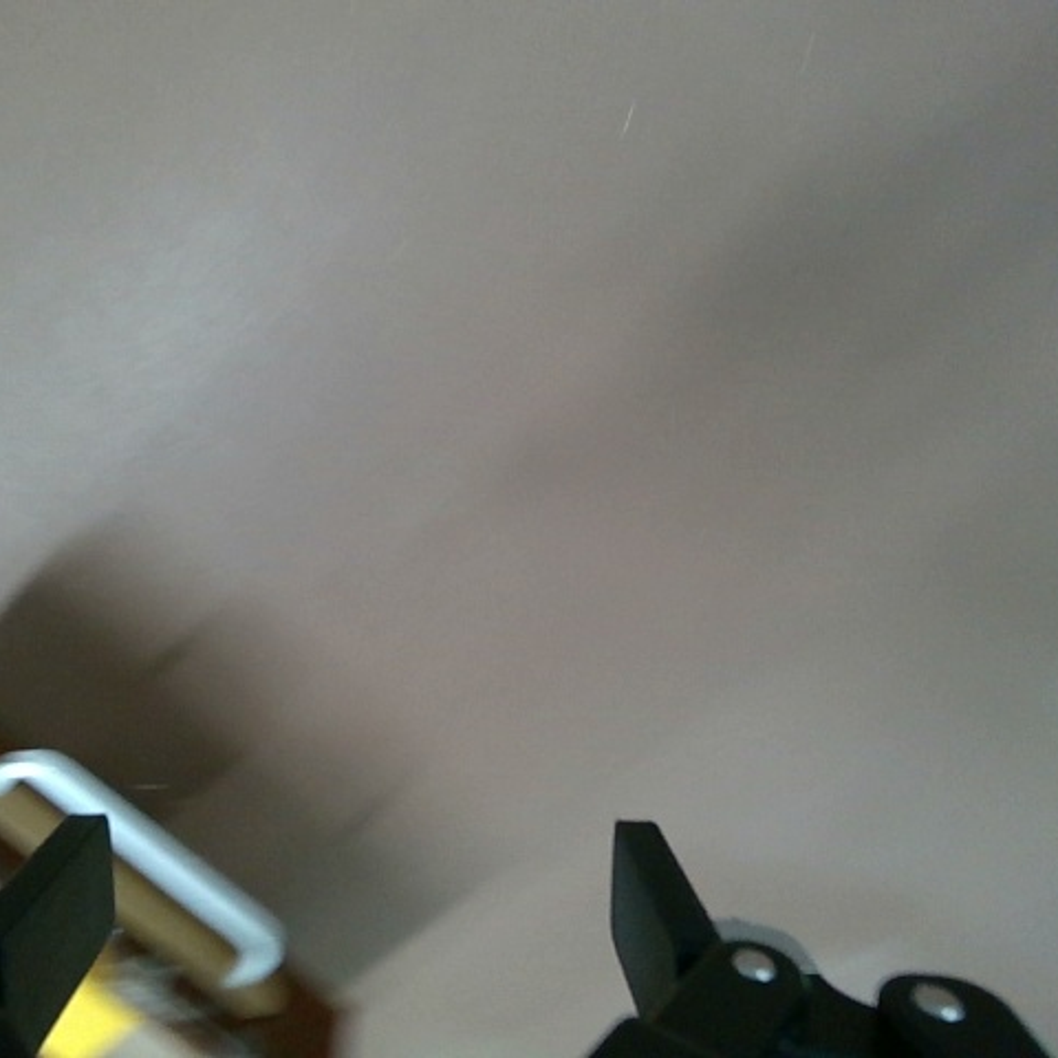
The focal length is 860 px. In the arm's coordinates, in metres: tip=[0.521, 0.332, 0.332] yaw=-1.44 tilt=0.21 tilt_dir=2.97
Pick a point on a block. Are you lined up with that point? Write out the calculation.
Block: at (91, 1019)
Going straight down, the gripper lands at: (438, 453)
Error right in the picture ≈ -0.170 m
Error up in the picture ≈ -0.256 m
Picture right, in the arm's axes = (cos(yaw), sin(yaw)) = (cos(-1.44), sin(-1.44)) = (0.130, -0.991)
Picture up, in the arm's axes = (-sin(yaw), cos(yaw)) = (0.991, 0.130)
Move = error right × picture right + error up × picture up = -0.170 × (0.130, -0.991) + (-0.256) × (0.991, 0.130) = (-0.276, 0.135) m
New position = tip + move = (0.521, 0.332) + (-0.276, 0.135) = (0.245, 0.467) m
Distance to move = √((-0.276)² + 0.135²) = 0.307 m
Lined up (within 0.02 m)? 0.307 ≥ 0.02, so no
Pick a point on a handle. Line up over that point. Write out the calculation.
Handle: at (135, 851)
Going straight down, the gripper lands at: (438, 453)
Error right in the picture ≈ -0.139 m
Error up in the picture ≈ -0.160 m
Picture right, in the arm's axes = (cos(yaw), sin(yaw)) = (cos(-1.44), sin(-1.44)) = (0.130, -0.991)
Picture up, in the arm's axes = (-sin(yaw), cos(yaw)) = (0.991, 0.130)
Move = error right × picture right + error up × picture up = -0.139 × (0.130, -0.991) + (-0.160) × (0.991, 0.130) = (-0.177, 0.117) m
New position = tip + move = (0.521, 0.332) + (-0.177, 0.117) = (0.344, 0.449) m
Distance to move = √((-0.177)² + 0.117²) = 0.212 m
Lined up before the move (within 0.02 m)? 0.212 ≥ 0.02, so no
